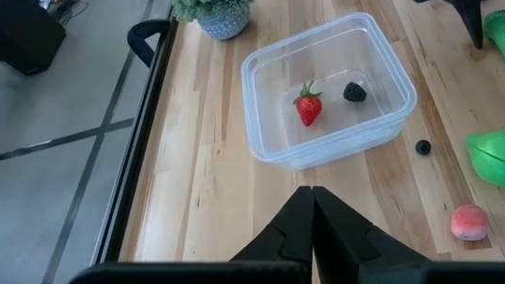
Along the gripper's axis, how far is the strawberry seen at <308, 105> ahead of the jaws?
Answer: 25.7 cm.
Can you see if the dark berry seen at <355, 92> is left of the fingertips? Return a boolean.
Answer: False
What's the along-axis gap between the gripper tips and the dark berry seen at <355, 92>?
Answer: 26.5 cm.
